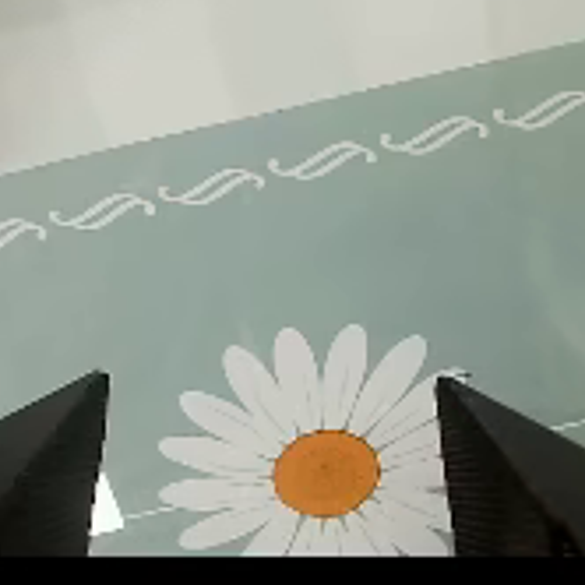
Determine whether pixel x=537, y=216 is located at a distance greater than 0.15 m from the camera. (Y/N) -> Y
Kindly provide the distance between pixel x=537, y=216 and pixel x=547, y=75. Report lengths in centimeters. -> 4.5 cm
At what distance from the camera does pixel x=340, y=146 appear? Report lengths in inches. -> 10.1 in
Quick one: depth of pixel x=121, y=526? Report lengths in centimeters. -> 31.0 cm
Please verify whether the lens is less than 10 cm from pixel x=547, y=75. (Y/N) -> N
